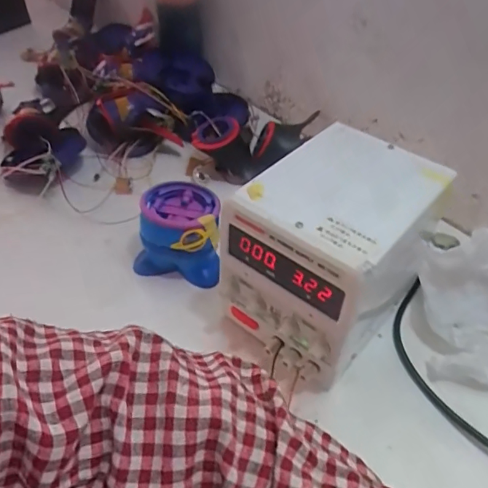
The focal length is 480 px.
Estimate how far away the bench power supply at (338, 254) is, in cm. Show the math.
Endpoints: (448, 167), (290, 368)
Actual size: about 23.6 cm
Size in pixels = sqrt((448 - 290)^2 + (368 - 167)^2) = 256 px
Distance = focal length * actual size / size in pixels = 480 * 23.6 / 256 = 44.2 cm
